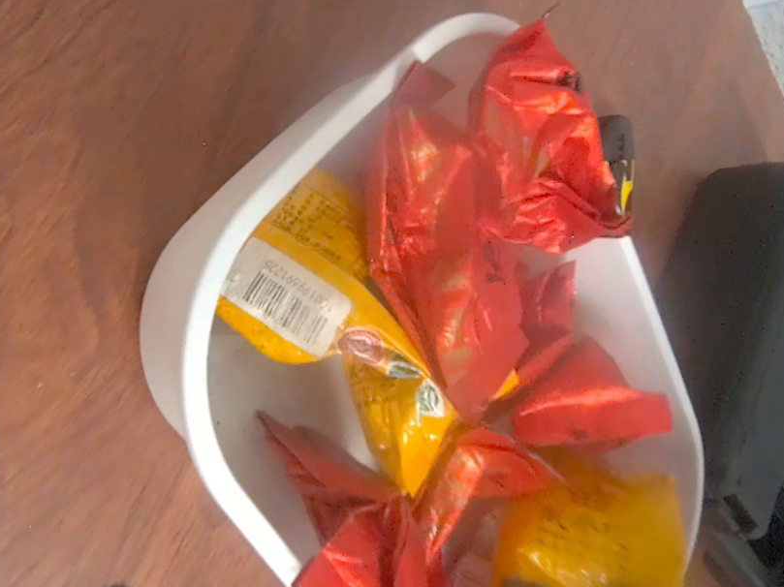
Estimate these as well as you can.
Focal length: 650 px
Compute the real length of the red sachet @ (x=530, y=111).
A) 109 millimetres
B) 60 millimetres
B
Looking at the red sachet @ (x=530, y=111), how wide is it?
A) 35 millimetres
B) 11 millimetres
C) 19 millimetres
A
How long would a straight line from the white storage box @ (x=188, y=346) to the red sachet @ (x=530, y=111) be?
A) 12 millimetres
B) 53 millimetres
C) 113 millimetres
D) 25 millimetres
C
Tell me how far into the scene the red sachet @ (x=530, y=111) sits, measured from the camera.
A) 121 millimetres
B) 185 millimetres
B
